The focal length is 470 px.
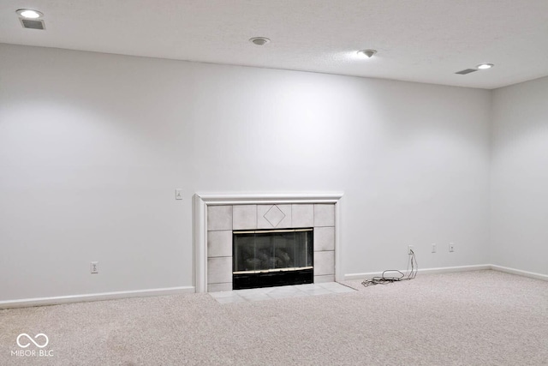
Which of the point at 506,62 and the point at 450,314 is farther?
the point at 506,62

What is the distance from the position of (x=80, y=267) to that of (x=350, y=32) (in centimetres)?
338

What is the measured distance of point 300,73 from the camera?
5.46m

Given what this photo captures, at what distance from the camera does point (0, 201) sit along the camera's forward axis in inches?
172

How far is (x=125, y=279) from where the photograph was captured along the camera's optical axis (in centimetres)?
477

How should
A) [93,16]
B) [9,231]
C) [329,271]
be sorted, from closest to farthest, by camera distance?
[93,16], [9,231], [329,271]

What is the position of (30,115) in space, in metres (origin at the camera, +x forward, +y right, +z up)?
(4.46, -2.31, 0.64)

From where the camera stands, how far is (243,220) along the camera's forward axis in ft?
17.0

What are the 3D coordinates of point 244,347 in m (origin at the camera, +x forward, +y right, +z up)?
(3.35, -0.21, -1.17)

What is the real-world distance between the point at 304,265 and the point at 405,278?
1351 millimetres

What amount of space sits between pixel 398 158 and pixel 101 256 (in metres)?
3.70

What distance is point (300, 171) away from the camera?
216 inches

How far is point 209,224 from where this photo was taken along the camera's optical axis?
16.6ft

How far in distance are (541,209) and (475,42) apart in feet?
8.78

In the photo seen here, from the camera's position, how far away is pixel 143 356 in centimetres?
319

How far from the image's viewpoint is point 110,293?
4695 millimetres

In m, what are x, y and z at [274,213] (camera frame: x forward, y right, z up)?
(5.32, 0.00, -0.35)

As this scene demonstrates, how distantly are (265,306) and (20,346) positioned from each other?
6.72 ft

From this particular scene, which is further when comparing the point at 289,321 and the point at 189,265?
the point at 189,265

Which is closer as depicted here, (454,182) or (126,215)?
(126,215)

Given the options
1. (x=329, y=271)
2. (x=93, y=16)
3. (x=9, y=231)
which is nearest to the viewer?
(x=93, y=16)

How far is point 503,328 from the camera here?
3805mm

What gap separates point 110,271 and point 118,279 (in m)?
0.12
